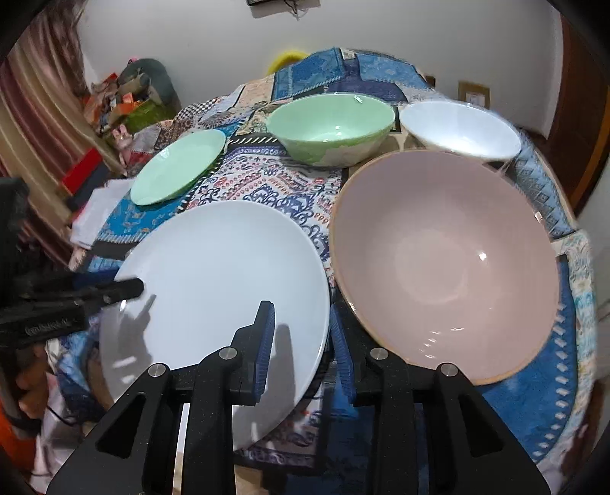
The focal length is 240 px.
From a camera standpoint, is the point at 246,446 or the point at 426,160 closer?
the point at 246,446

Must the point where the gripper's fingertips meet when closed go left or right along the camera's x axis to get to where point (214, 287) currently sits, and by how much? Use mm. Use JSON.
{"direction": "left", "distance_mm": 60}

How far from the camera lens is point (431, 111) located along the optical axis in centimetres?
22.4

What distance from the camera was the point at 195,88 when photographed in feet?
4.284

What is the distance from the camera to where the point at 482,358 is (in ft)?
0.287

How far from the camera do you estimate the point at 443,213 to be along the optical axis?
0.157 m

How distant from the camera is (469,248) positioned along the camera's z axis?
14.6 centimetres

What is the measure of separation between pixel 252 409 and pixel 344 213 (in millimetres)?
121

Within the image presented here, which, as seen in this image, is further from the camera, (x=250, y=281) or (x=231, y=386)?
(x=250, y=281)

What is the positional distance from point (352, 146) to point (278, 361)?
0.600 ft

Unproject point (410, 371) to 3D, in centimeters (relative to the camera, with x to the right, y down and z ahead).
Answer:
(3.9, 4.2, 6.8)

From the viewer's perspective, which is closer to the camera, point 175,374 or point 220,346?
point 175,374

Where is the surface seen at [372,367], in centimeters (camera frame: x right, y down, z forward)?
(2.5, 3.9, 7.1)

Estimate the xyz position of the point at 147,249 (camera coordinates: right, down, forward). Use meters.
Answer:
(-0.134, -0.003, 0.178)

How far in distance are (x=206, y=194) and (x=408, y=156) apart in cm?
20.2

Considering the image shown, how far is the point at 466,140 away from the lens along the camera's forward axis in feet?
0.705

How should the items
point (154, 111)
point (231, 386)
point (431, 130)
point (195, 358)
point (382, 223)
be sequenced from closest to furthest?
point (231, 386) → point (195, 358) → point (382, 223) → point (431, 130) → point (154, 111)

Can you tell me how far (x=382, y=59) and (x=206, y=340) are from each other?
82.9 cm

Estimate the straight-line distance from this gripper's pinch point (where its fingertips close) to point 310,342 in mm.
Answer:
18

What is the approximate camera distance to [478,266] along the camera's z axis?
0.450 ft

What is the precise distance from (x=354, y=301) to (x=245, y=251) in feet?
0.276

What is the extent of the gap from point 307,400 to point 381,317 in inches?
2.45

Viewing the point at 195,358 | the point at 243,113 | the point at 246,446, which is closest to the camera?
the point at 246,446

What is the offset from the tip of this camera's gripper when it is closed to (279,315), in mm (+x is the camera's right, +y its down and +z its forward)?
(-12, -1, 3)

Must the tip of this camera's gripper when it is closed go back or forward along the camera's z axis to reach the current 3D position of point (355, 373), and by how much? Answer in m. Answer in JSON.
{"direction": "back", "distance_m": 0.059}

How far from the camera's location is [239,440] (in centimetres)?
9.2

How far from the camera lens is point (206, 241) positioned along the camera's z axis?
17.0cm
